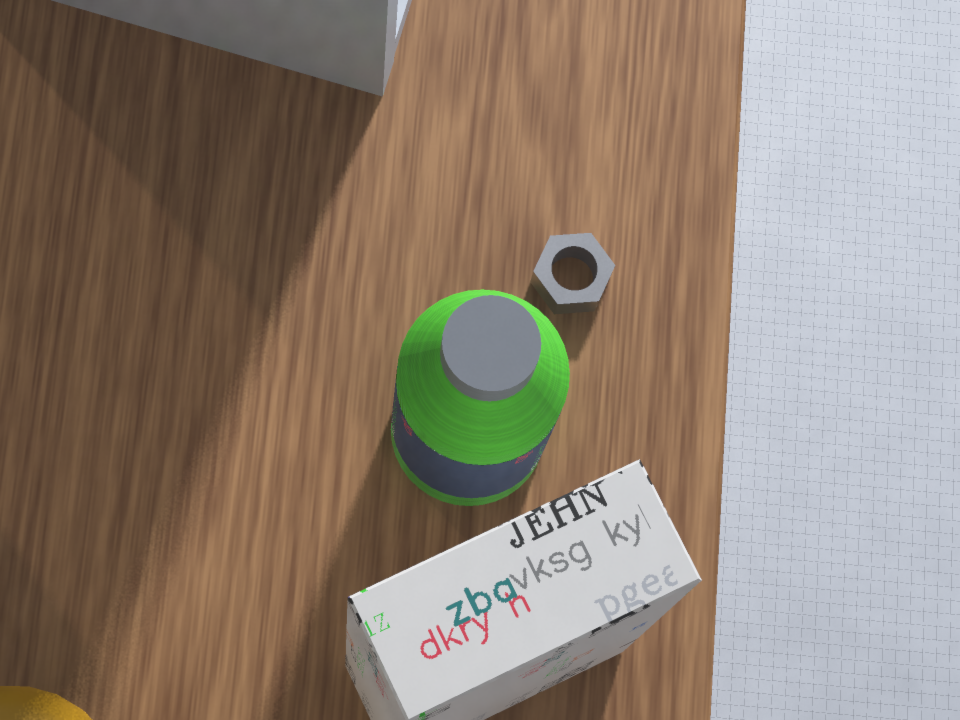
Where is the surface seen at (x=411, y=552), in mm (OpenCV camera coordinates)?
(-24, 67, 738)

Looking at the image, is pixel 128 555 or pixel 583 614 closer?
pixel 583 614

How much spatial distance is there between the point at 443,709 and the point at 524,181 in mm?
258

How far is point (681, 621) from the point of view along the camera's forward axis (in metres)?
0.738

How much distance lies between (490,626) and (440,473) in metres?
0.140

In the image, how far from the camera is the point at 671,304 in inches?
30.21

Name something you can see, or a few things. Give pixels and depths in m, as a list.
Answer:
- box [519, 604]: 0.568 m

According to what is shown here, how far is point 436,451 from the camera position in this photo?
675 millimetres

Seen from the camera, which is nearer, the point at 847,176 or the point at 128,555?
the point at 128,555

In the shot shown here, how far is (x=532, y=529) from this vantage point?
1.882ft

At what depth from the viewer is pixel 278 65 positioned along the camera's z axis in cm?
78.0

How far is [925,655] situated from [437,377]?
103.7 cm

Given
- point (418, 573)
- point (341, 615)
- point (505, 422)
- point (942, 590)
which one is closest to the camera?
point (418, 573)

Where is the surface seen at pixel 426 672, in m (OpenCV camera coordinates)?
(-0.014, 0.083, 0.562)

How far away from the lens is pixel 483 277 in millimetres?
765

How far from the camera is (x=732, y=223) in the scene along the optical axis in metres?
0.778

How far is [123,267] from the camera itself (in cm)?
75.7

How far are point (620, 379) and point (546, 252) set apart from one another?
0.053m
